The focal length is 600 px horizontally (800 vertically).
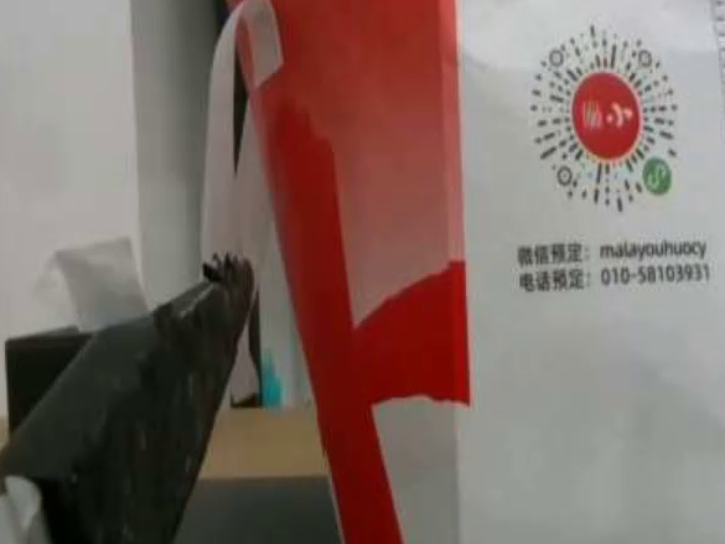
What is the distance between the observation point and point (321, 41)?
22.8 cm

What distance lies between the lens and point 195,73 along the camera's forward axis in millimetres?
1062

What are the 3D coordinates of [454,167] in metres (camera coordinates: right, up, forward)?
(0.030, 0.025, 0.189)

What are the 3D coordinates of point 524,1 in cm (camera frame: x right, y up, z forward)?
(5.3, 6.6, 19.1)

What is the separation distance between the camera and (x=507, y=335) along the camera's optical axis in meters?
0.181

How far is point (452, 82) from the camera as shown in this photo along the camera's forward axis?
0.626ft

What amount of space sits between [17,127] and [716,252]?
0.978 metres

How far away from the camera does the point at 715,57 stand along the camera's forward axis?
18.2 cm

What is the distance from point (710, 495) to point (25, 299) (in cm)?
96.4

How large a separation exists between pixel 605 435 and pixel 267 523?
0.381m

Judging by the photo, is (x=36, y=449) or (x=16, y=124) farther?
(x=16, y=124)

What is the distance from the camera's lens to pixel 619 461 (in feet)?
0.568

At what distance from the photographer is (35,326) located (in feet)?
3.075

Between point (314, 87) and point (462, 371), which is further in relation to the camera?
point (314, 87)

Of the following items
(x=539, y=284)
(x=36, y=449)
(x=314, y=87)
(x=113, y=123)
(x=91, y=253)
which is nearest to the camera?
(x=36, y=449)

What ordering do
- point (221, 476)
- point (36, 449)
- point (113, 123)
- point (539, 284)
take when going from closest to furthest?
point (36, 449)
point (539, 284)
point (221, 476)
point (113, 123)

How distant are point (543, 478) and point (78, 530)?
0.443ft

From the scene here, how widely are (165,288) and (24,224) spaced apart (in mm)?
196

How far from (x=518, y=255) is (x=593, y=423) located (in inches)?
1.75

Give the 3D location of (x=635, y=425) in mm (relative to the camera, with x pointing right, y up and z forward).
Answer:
(83, -35, 173)

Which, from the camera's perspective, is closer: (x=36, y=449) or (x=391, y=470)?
(x=36, y=449)

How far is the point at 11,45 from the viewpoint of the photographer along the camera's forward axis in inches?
36.88

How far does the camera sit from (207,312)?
0.357 feet
